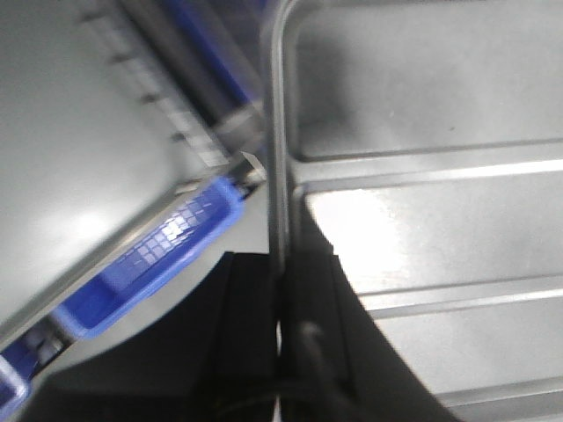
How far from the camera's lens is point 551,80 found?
14.0cm

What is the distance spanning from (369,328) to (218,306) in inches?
1.11

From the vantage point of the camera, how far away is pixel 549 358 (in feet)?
0.616

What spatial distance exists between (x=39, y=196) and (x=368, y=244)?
0.244 meters

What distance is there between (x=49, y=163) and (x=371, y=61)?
0.818ft

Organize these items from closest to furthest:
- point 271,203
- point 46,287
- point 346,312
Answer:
1. point 346,312
2. point 271,203
3. point 46,287

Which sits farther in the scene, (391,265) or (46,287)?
(46,287)

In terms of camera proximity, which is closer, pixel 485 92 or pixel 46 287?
pixel 485 92

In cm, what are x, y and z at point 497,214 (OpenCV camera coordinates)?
(7.9, 0.8, 15.3)

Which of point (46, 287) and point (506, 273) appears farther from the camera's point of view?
point (46, 287)

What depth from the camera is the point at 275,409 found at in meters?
0.075

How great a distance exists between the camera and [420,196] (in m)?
0.146

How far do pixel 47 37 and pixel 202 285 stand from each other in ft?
0.892

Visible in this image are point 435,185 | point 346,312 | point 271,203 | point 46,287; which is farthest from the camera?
point 46,287

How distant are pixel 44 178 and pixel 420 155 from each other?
0.258 meters

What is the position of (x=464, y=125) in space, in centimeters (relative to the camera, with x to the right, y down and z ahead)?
(6.2, -2.2, 14.1)

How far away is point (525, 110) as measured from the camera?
14.2 cm

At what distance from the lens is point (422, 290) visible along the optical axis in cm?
16.1

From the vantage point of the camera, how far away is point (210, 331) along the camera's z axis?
7.4cm

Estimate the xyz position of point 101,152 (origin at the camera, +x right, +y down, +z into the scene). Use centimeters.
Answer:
(-11.8, -2.7, 30.3)

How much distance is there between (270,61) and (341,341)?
75 mm

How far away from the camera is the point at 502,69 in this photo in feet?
0.451

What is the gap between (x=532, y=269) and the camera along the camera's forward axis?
0.164 metres
